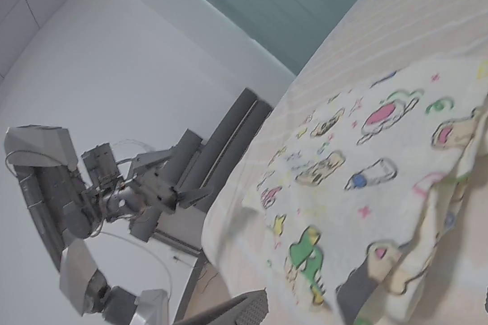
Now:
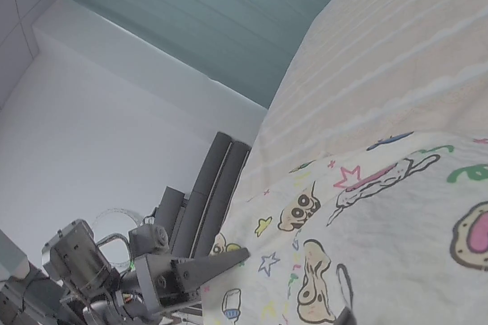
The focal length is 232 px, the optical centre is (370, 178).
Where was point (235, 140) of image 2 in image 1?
[260, 98]
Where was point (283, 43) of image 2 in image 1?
[324, 16]
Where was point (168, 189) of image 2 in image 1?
[188, 132]
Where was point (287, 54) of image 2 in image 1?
[325, 28]
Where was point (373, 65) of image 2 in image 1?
[396, 42]
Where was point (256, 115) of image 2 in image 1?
[285, 79]
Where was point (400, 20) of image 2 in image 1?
[425, 11]
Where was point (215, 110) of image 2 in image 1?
[247, 68]
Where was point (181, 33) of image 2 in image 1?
out of view
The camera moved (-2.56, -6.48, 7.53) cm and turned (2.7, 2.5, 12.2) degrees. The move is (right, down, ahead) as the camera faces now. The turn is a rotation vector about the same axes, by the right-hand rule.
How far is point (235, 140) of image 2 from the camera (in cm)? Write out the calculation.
Match in image 1: (260, 98)
Lens distortion: too large to triangulate
Depth by eye ≈ 197.6 cm
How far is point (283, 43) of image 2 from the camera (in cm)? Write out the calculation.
Match in image 1: (324, 16)
Lens distortion: too large to triangulate
Depth by eye ≈ 157.2 cm
